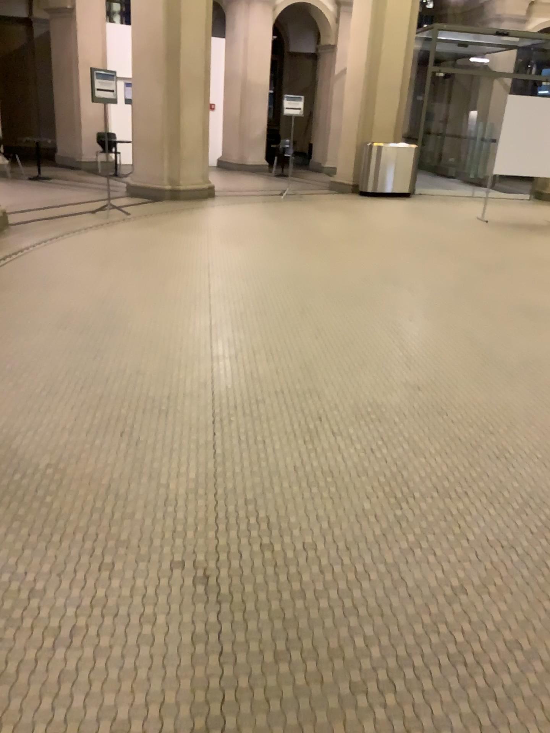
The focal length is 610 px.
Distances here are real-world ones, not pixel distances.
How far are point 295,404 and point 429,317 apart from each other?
196 cm

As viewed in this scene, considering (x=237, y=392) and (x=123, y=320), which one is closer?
(x=237, y=392)

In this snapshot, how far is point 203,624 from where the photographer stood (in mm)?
1856

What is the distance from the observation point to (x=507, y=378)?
384cm

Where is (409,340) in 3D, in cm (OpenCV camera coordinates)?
(96, -13, 434)

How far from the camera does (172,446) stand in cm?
283

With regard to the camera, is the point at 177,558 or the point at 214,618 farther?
the point at 177,558

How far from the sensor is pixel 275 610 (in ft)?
6.32

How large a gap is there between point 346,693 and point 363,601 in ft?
1.16

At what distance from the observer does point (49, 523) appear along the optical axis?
2.25 metres

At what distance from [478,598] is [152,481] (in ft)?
4.36

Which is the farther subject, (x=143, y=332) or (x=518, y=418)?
(x=143, y=332)

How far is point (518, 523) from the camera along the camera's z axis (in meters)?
2.43

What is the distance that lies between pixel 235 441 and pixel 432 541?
1041 mm

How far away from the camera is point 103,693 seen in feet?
5.31

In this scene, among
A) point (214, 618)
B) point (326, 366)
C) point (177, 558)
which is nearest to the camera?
point (214, 618)

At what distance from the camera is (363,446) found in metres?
2.94

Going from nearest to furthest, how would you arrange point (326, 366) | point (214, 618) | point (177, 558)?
point (214, 618) < point (177, 558) < point (326, 366)

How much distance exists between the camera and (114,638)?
1787 mm

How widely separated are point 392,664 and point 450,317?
3503 millimetres

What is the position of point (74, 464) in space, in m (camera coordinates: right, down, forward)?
(-0.86, 0.45, 2.63)

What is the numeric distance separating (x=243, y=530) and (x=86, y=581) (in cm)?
59

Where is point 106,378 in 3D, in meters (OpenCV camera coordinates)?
(-0.95, 0.11, 3.48)
